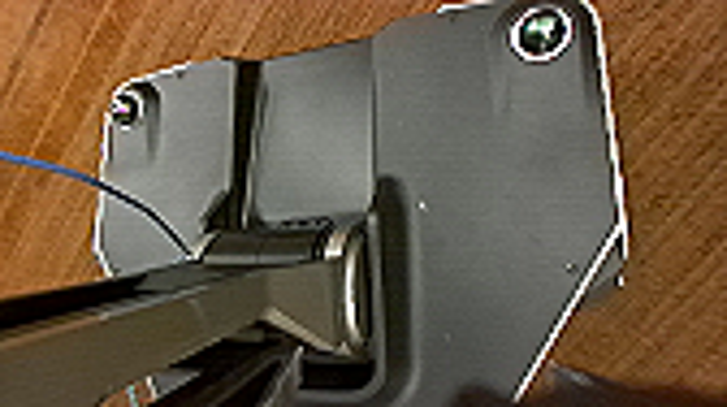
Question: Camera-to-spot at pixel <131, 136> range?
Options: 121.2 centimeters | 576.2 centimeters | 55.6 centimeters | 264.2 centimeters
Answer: 55.6 centimeters

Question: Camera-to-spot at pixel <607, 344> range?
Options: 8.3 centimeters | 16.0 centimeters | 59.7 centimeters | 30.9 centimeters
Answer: 59.7 centimeters

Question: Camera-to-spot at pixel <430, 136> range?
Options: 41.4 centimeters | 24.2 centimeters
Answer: 41.4 centimeters

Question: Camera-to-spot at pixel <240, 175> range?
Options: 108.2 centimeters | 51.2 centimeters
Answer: 51.2 centimeters

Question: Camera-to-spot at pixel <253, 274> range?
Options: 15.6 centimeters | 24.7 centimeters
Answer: 24.7 centimeters

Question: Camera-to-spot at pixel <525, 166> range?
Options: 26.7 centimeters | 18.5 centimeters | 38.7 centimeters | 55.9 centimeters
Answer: 38.7 centimeters

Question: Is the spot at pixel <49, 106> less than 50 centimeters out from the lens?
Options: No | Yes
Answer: No

